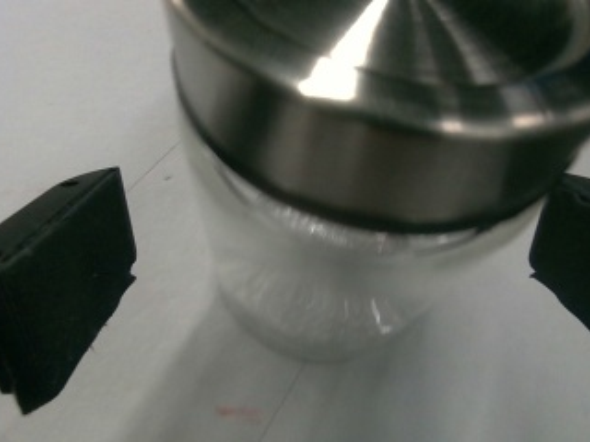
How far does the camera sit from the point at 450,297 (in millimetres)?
143

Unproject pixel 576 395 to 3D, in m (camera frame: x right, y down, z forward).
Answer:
(0.093, 0.058, 0.128)

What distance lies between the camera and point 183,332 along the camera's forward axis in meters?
0.132

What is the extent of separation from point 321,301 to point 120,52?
0.156 meters

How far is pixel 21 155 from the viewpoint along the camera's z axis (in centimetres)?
16.3

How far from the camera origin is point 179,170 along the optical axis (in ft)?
0.537

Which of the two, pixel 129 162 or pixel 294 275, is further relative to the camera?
pixel 129 162

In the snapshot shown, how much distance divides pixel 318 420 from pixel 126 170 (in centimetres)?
11.8

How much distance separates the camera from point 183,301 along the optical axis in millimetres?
137

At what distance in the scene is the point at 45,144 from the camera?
0.167 m

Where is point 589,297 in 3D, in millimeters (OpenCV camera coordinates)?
(54, 14, 71)

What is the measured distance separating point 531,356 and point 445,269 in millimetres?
40

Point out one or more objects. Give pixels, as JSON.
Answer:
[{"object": "clear glass jar", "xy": [323, 277]}]

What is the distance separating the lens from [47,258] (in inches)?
2.48

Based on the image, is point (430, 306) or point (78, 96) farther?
point (78, 96)

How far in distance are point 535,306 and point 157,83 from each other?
18.5cm

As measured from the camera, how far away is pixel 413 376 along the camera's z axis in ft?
0.421

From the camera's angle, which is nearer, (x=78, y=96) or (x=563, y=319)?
(x=563, y=319)
